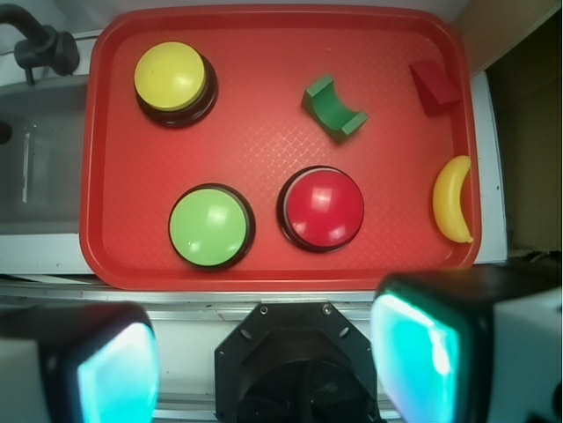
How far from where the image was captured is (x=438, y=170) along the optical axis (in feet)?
0.99

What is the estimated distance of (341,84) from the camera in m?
0.31

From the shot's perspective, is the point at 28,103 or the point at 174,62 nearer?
the point at 174,62

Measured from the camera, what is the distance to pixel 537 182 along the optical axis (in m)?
0.27

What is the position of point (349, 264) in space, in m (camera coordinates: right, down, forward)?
(0.084, 0.050, 0.294)

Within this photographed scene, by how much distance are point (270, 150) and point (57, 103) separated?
0.27 meters

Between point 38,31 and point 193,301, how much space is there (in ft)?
1.02

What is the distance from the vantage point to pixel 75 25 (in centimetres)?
30.4

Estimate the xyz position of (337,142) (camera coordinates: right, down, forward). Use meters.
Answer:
(0.072, -0.076, 0.298)

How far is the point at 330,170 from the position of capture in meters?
0.28

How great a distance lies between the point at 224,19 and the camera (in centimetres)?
30.7

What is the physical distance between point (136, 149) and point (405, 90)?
0.975 feet

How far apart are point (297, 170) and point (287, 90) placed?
0.289ft

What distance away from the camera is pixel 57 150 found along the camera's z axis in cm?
36.5

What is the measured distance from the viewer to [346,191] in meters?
0.27

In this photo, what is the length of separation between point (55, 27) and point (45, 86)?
0.07 metres

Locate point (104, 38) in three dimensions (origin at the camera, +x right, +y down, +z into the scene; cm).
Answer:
(-17.6, -19.1, 29.4)

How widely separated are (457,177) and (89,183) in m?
0.37

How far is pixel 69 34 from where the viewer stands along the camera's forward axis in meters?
0.29
